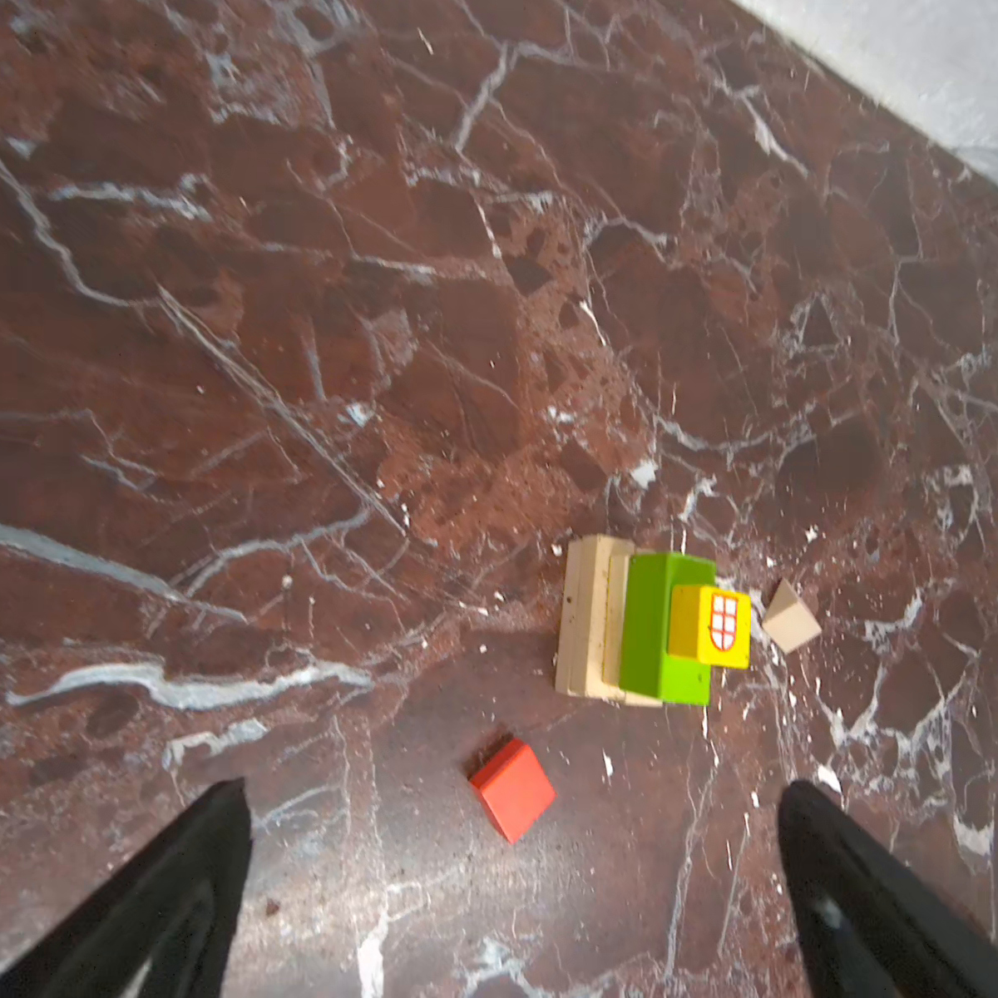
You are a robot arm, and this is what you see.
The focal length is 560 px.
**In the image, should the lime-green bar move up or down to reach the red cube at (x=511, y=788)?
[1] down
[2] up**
[1] down

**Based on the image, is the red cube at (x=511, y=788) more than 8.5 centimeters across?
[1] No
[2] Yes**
[1] No

